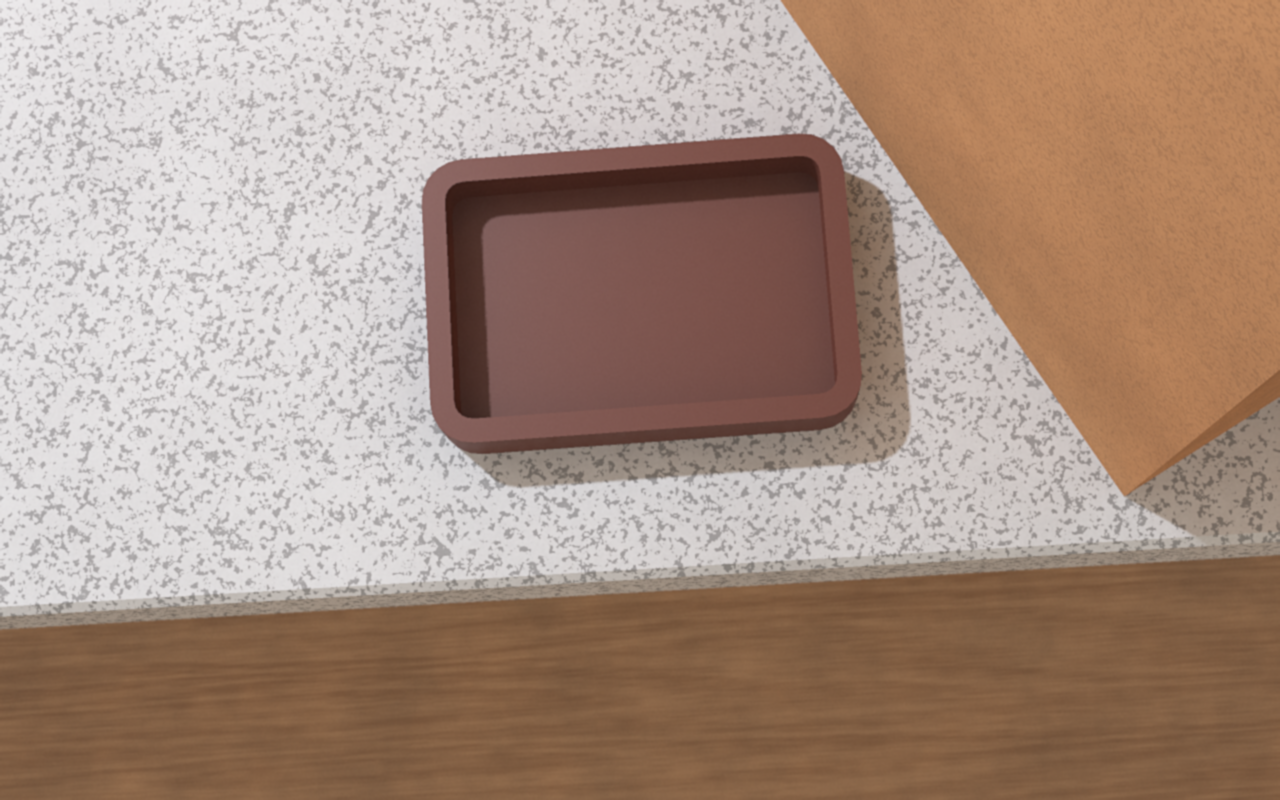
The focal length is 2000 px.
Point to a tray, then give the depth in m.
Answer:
(640,294), 0.446 m

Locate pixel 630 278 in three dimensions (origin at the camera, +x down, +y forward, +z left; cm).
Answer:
(-2.7, 44.7, 0.2)

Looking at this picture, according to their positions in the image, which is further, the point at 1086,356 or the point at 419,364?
the point at 419,364

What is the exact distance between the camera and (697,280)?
1.464 ft

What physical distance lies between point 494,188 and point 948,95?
112mm

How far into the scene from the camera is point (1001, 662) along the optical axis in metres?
1.18

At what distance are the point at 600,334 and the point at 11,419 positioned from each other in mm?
135

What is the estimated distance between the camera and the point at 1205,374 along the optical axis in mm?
341

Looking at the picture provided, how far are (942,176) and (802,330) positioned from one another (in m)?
0.05

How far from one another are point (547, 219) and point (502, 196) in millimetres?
12

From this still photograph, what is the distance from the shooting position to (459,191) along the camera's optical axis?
447mm

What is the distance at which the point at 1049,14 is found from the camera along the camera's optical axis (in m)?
0.31

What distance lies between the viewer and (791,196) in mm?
449

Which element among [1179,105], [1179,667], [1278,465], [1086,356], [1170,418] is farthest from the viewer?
[1179,667]

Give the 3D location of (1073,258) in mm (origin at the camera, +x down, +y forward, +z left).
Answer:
(-26, 371, -81)

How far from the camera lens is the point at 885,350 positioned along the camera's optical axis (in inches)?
17.48

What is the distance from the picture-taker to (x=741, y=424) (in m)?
0.43

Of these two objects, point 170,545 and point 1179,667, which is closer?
point 170,545
